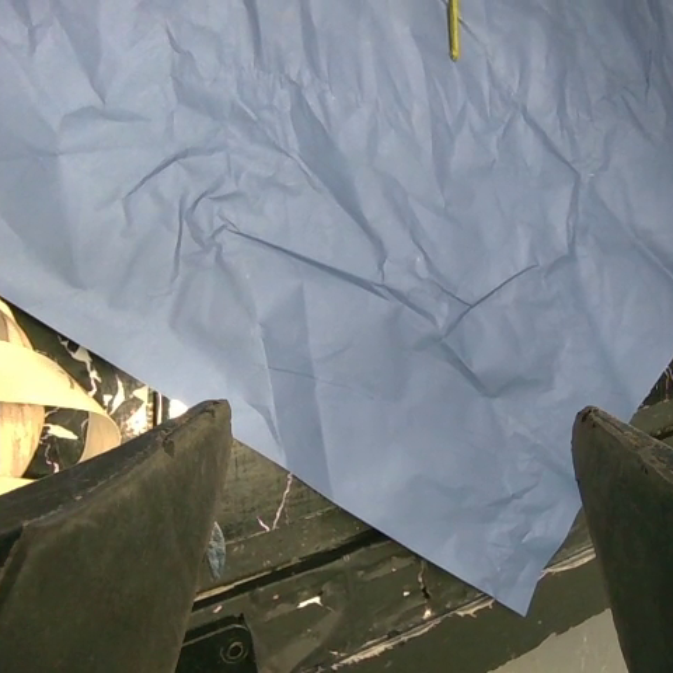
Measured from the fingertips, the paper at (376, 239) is 20.2 centimetres away.
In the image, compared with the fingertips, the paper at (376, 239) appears higher.
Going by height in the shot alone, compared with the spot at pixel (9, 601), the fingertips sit higher.
